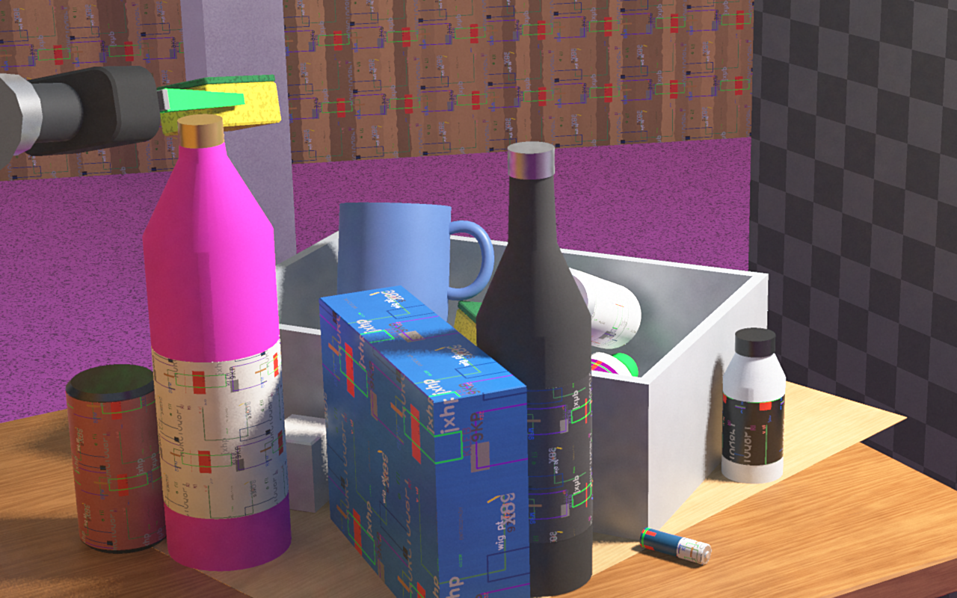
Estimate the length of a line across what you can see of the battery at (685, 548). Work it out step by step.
Actual span ≈ 5.2 cm
Opposite edges: (640, 536), (710, 555)
Span in pixels = √((710 - 640)² + (555 - 536)²) = 73 px
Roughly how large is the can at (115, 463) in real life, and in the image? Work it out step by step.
Actual span ≈ 13.4 cm
Opposite edges: (107, 365), (123, 553)
Span in pixels = √((123 - 107)² + (553 - 365)²) = 189 px
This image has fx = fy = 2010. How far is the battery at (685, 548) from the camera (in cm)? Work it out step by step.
Distance from the camera = focal length × actual span / span in pixels = 2010 × 5.2 / 73 = 143.2 cm
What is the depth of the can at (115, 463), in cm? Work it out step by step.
Distance from the camera = focal length × actual span / span in pixels = 2010 × 13.4 / 189 = 142.5 cm
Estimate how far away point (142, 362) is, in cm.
358.9
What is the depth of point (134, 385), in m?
1.400
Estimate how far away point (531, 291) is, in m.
1.290
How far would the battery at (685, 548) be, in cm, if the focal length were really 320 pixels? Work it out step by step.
Distance from the camera = focal length × actual span / span in pixels = 320 × 5.2 / 73 = 22.8 cm
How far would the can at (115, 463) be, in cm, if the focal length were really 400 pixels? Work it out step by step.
Distance from the camera = focal length × actual span / span in pixels = 400 × 13.4 / 189 = 28.4 cm
